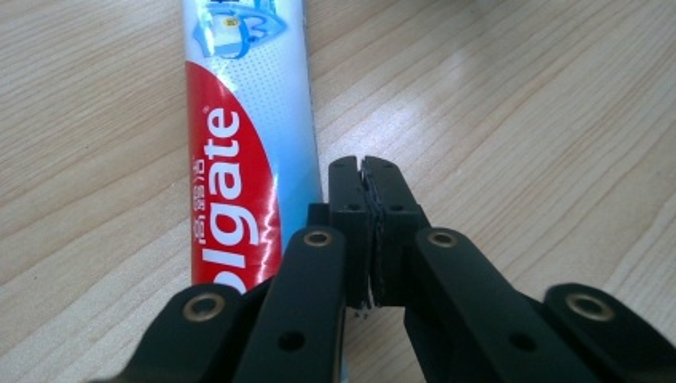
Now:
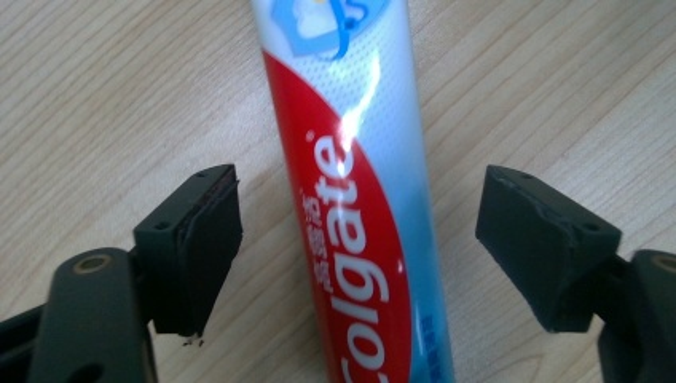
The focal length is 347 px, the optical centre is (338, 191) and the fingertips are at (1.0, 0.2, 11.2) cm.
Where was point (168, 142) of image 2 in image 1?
[91, 145]
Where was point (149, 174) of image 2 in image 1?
[64, 171]
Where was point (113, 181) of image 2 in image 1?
[23, 176]
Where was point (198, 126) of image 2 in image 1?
[124, 133]
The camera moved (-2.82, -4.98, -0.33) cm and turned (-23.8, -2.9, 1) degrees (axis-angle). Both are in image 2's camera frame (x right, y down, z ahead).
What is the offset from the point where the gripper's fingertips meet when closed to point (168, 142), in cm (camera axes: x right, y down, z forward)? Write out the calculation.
Same point in image 1: (91, 145)
Lens distortion: small
Without the rotation = (91, 145) rotated by (23.8, 2.9, -1) degrees = (79, -10)
Parallax in y = -10 − 142 = -152 px
Pixels from centre = -10 − 191 = -201 px
Depth = (focal length × move down − pixels from centre × move ahead) ÷ parallax = (347 × (-4.98) − (-201) × (-0.33)) ÷ (-152) = (-1728.06 − 66.33) ÷ (-152) = -1794.39 ÷ (-152) = 11.8 cm
Right of the camera = (x − centre x) × depth ÷ focal length = (168 − 338) × 11.8 ÷ 347 = -5.8 cm
Down from the camera = (y − centre y) × depth ÷ focal length = (142 − 191) × 11.8 ÷ 347 = -1.7 cm
Offset = (right, down, depth) − fingertips = (-5.8, -1.7, 11.8) − (1.0, 0.2, 11.2) = (-6.8, -1.9, 0.6) cm
Would closing now pinch that exact spot? no
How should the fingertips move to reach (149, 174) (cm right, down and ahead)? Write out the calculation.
Same point in image 1: (64, 171)
Lens distortion: small
Without the rotation = (64, 171) rotated by (23.8, 2.9, -1) degrees = (61, 23)
Parallax in y = 23 − 174 = -151 px
Pixels from centre = 23 − 191 = -168 px
Depth = (focal length × move down − pixels from centre × move ahead) ÷ parallax = (347 × (-4.98) − (-168) × (-0.33)) ÷ (-151) = (-1728.06 − 55.44) ÷ (-151) = -1783.5 ÷ (-151) = 11.8 cm
Right of the camera = (x − centre x) × depth ÷ focal length = (149 − 338) × 11.8 ÷ 347 = -6.4 cm
Down from the camera = (y − centre y) × depth ÷ focal length = (174 − 191) × 11.8 ÷ 347 = -0.6 cm
Offset = (right, down, depth) − fingertips = (-6.4, -0.6, 11.8) − (1.0, 0.2, 11.2) = (-7.4, -0.8, 0.6) cm
Would closing now pinch that exact spot? no
